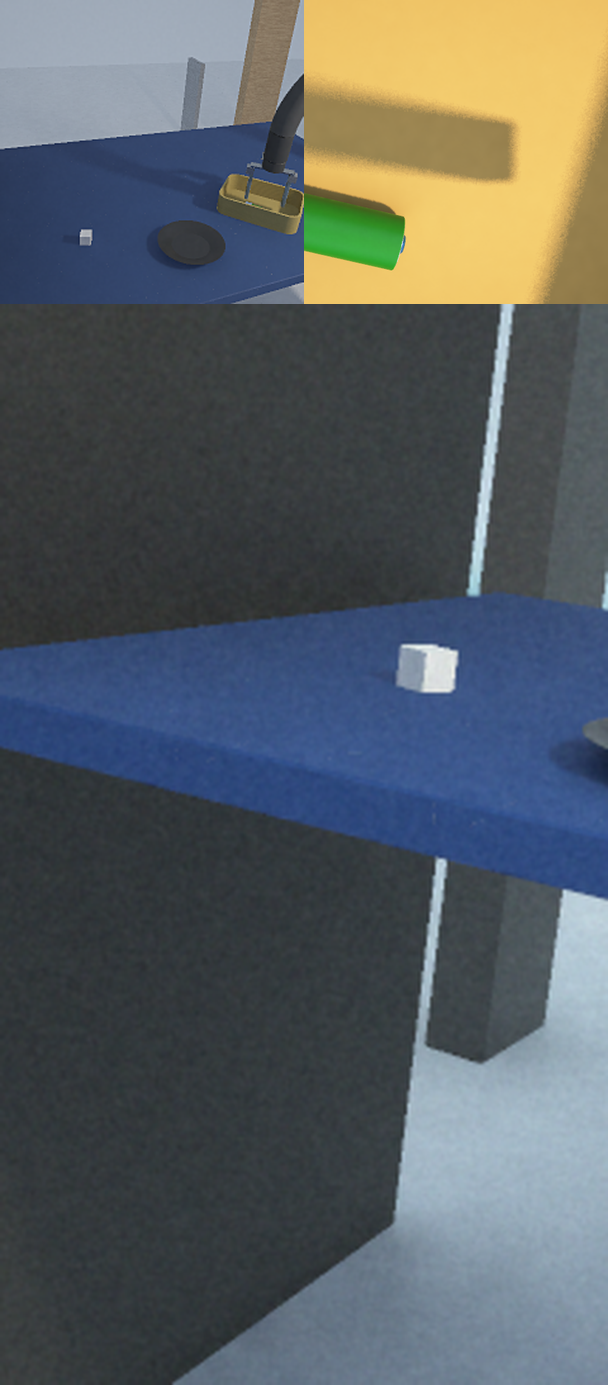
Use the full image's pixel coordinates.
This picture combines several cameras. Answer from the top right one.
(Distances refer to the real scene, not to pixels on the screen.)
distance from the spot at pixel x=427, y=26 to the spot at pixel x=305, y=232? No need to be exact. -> Approx. 2 inches.
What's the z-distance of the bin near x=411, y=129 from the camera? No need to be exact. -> Approx. 5 inches.
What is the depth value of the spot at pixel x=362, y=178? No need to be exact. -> Approx. 5 inches.
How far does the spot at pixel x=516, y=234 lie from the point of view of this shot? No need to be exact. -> Approx. 6 inches.
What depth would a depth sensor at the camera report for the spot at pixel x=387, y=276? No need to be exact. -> Approx. 6 inches.
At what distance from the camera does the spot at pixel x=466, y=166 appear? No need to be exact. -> Approx. 5 inches.
